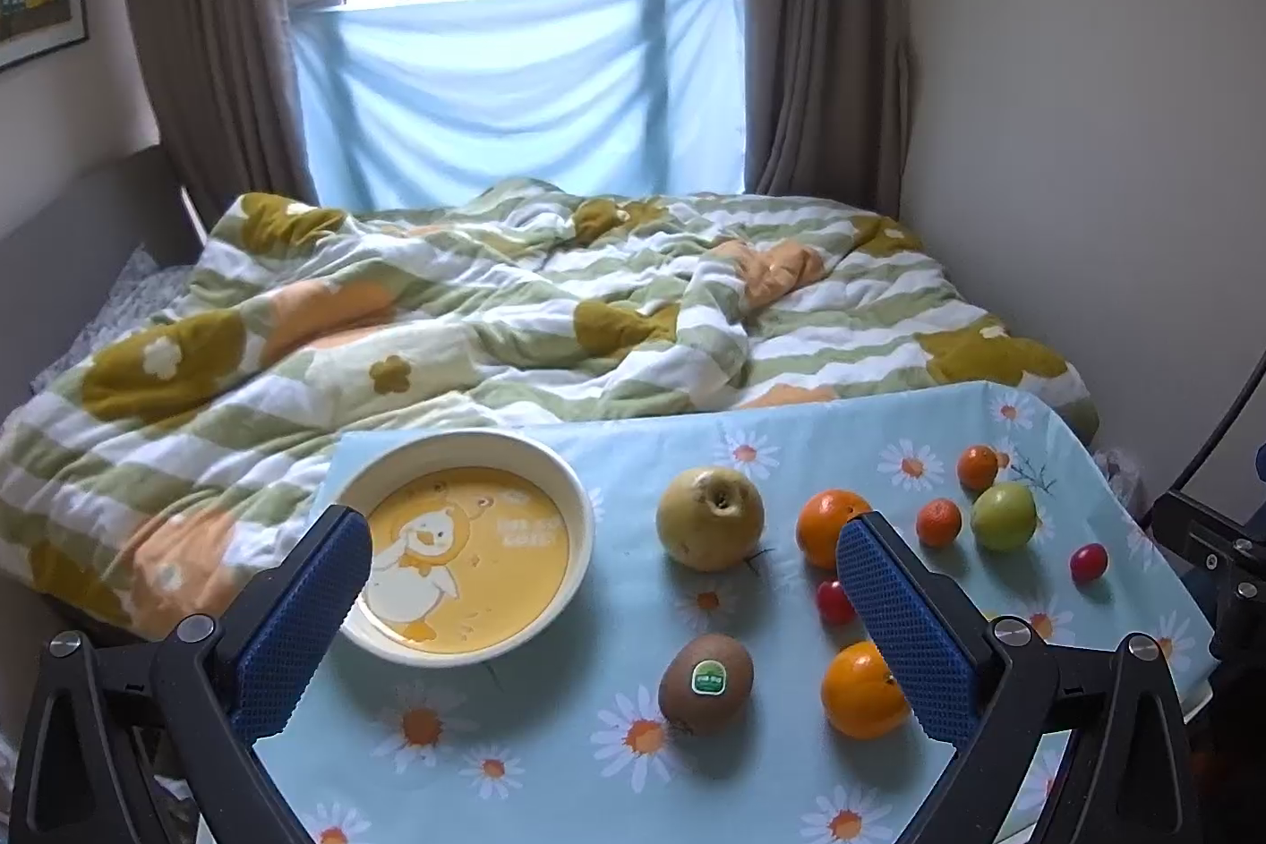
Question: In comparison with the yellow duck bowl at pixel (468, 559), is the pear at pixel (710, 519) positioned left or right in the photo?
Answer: right

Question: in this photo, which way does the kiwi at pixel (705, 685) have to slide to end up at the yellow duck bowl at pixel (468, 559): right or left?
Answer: left

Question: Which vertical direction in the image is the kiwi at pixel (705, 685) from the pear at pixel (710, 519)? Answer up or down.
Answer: down

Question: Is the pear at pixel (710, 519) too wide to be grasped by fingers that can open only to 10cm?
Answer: no

